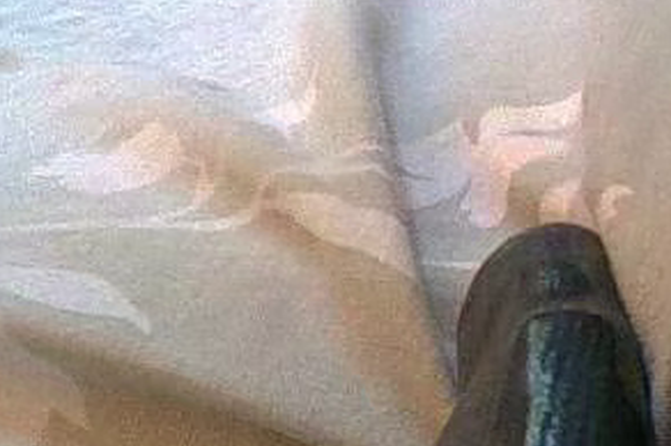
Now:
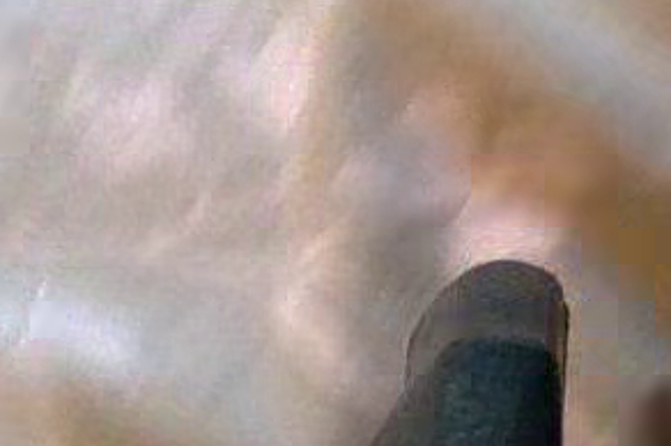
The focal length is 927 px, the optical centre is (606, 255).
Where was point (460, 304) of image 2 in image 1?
on the gripper
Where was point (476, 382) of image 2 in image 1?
on the gripper
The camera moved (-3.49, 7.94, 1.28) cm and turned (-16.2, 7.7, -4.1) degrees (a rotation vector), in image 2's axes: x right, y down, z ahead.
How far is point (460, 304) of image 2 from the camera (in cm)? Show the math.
Match in image 1: it moves with the camera, so can't triangulate
Depth ≈ 8.7 cm
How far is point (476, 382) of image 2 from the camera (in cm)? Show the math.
Match in image 1: it moves with the camera, so can't triangulate
Depth ≈ 7.0 cm
